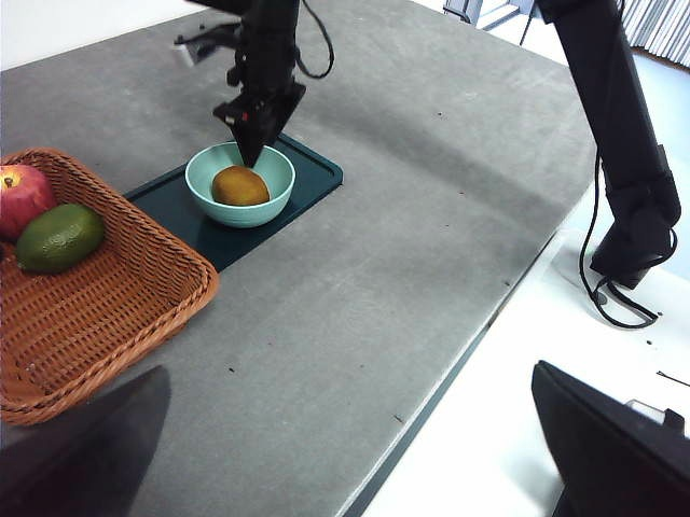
<question>Say someone nudges the yellow-orange fruit straight away from the middle of the picture. Would it slide right or left? Return JSON.</question>
<answer>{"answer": "left"}</answer>
<question>Suppose the yellow-orange fruit gets nudged to the left in the picture; would it end up more centred? Return JSON.</question>
<answer>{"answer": "no"}</answer>
<question>Suppose another picture is butted against this photo's right edge. Is the mint-green bowl at pixel [232, 215] nearer that shared border than the opposite edge? Return JSON.</question>
<answer>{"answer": "no"}</answer>
